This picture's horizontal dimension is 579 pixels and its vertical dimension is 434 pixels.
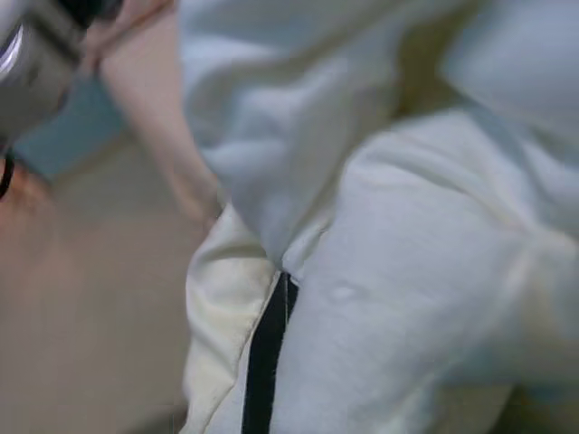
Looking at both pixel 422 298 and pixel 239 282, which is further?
pixel 239 282

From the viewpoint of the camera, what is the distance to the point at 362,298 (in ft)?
0.21

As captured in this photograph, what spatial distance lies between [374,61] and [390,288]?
0.04 metres

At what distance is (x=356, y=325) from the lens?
63mm

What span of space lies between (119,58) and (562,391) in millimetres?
990

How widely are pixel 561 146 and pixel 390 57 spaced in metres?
0.03

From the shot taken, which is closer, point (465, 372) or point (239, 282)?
point (465, 372)

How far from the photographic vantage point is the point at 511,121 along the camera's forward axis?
0.211 feet

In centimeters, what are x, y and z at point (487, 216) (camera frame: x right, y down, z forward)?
(3.3, 0.1, 6.1)

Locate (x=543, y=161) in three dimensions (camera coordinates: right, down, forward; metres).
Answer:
(0.042, -0.008, 0.061)

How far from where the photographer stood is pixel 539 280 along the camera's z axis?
0.192 feet

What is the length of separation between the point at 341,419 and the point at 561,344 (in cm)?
3.9

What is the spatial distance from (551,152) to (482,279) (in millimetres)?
24

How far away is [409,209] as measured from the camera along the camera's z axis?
66mm

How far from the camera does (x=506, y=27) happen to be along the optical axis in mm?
62

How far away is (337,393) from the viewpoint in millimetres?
61

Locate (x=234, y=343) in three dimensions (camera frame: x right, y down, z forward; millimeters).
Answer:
(-16, 39, 108)

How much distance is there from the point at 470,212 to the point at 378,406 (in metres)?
0.04

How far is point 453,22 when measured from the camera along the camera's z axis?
0.07 metres

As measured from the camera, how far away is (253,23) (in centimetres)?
6.9
